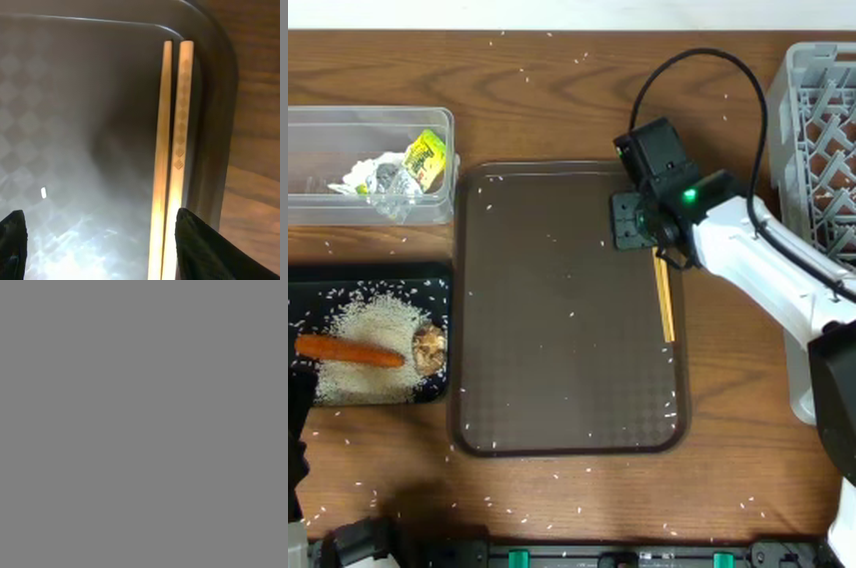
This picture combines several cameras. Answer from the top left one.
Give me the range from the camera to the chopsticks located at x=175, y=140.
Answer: 16 cm.
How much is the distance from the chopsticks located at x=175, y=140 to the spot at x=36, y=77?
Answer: 10 cm.
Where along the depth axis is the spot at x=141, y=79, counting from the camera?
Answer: 15 cm.
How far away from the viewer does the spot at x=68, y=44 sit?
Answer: 15 cm.
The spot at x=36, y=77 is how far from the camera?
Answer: 15 cm.
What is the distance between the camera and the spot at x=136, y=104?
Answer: 15 cm.
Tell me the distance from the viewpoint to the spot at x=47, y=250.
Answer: 15 cm.
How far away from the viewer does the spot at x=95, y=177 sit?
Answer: 15 cm.
